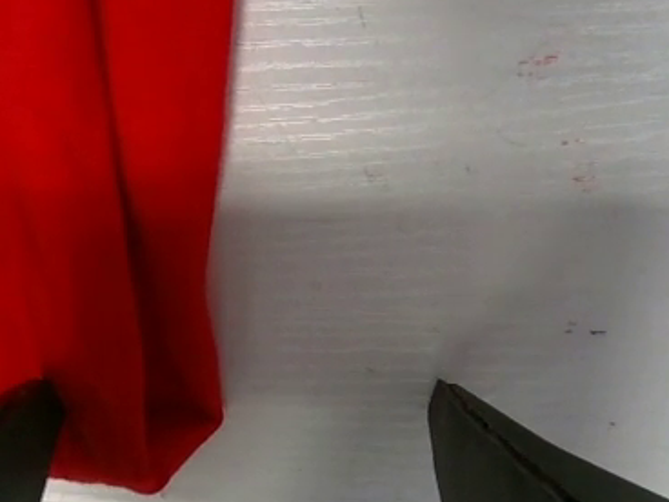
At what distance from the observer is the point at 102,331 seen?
14.0 cm

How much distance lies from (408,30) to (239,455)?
3.96 inches

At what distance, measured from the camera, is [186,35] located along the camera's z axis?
4.75 inches

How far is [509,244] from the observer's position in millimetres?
133

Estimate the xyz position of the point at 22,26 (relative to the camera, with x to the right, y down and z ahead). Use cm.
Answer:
(-5.3, -3.8, 12.1)

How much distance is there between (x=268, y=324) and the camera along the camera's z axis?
147 mm

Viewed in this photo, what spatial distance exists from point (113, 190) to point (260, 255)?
0.031 meters

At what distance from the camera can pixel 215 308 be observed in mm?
147

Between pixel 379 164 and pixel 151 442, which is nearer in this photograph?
pixel 379 164

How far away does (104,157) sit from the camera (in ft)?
0.424

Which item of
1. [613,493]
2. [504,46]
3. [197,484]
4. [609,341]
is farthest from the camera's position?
[197,484]

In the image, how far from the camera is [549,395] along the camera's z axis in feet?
0.479

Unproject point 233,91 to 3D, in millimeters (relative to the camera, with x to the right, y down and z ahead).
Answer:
(-18, -28, 127)

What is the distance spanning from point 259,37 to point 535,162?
0.051 m

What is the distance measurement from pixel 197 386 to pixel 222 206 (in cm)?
4.1

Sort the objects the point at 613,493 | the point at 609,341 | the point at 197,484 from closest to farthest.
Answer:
the point at 613,493
the point at 609,341
the point at 197,484

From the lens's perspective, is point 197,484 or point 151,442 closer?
point 151,442

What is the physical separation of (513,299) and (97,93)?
0.085 meters

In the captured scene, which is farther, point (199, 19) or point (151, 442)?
point (151, 442)

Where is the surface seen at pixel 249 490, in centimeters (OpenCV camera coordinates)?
(-2.1, 5.8, 16.8)

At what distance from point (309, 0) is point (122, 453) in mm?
97

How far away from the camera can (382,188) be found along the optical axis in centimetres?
13.1

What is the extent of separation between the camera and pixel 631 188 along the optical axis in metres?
0.126
